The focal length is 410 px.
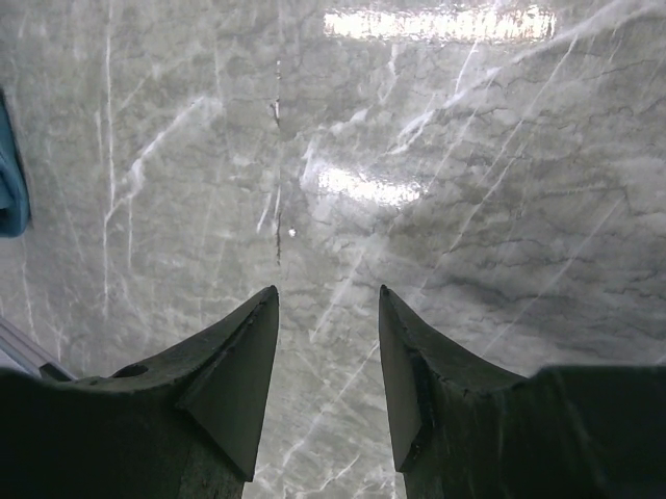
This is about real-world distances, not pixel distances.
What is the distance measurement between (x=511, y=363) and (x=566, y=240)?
0.176ft

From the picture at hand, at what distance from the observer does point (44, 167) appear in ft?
1.046

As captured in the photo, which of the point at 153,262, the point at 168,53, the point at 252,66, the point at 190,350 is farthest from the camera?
the point at 153,262

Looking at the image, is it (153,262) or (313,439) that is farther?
(153,262)

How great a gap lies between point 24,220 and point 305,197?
0.321 m

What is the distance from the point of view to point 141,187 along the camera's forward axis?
25.4 centimetres

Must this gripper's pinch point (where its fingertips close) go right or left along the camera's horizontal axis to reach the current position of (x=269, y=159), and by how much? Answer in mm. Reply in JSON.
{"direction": "left", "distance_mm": 28}

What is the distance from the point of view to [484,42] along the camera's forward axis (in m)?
0.125

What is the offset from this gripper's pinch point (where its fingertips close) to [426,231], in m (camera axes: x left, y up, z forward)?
(-0.038, 0.025, 0.009)

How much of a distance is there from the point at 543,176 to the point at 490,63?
3.9cm

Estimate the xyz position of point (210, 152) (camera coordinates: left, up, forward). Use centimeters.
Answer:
(6.7, 4.9, 20.9)

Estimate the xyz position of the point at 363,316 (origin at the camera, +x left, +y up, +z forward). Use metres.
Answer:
(-0.010, -0.032, 0.189)

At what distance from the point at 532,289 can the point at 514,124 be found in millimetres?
57

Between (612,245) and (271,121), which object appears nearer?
(612,245)

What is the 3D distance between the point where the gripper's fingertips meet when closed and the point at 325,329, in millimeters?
62

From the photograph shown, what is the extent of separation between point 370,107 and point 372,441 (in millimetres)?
167

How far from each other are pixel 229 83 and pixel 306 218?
0.072m

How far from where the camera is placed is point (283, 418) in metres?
0.253

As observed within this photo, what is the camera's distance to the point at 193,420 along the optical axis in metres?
0.067

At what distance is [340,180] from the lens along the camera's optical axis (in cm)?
17.1

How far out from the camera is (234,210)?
0.213m

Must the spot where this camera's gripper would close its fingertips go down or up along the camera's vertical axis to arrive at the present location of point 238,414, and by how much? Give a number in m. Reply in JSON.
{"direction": "down", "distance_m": 0.021}

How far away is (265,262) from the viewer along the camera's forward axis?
21.4 centimetres

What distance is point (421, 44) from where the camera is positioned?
136mm

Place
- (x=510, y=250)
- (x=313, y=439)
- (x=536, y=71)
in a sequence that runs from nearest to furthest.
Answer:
(x=536, y=71) → (x=510, y=250) → (x=313, y=439)

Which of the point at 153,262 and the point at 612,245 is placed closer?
the point at 612,245

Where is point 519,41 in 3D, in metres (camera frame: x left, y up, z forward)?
(-0.053, 0.061, 0.120)
